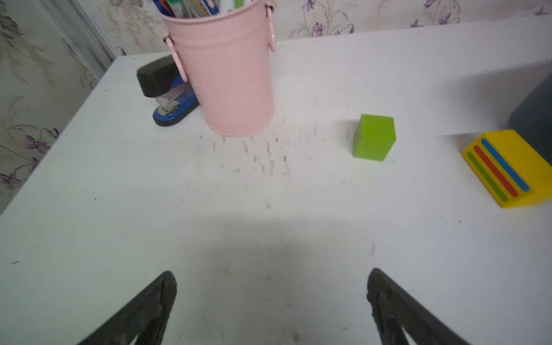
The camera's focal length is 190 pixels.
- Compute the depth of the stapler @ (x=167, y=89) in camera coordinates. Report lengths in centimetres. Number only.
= 23.0
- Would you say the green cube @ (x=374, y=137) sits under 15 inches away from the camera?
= Yep
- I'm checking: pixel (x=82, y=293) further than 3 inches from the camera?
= Yep
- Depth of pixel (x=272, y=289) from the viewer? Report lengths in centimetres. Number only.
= 14.5
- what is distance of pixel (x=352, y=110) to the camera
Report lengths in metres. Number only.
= 0.242
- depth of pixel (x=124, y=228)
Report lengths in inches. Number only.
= 7.1
